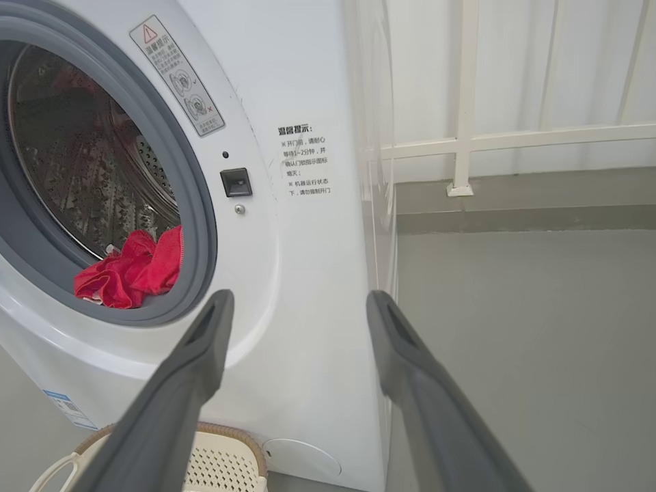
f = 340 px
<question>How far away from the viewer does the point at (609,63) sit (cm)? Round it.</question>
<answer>around 81 cm</answer>
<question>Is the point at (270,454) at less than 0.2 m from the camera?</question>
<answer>no</answer>
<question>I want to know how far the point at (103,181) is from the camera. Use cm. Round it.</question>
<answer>around 54 cm</answer>
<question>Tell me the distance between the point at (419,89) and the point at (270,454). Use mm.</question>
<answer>around 886 mm</answer>
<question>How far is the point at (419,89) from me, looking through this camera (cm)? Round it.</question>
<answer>around 90 cm</answer>
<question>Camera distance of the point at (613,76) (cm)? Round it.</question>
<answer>around 82 cm</answer>
